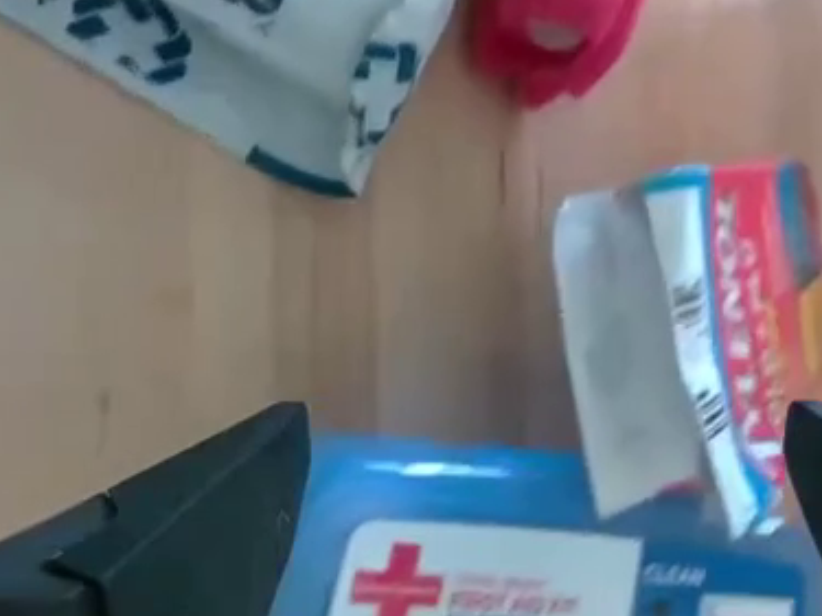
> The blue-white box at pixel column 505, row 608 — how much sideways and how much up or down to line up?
1.0 cm to the left, then 5.3 cm down
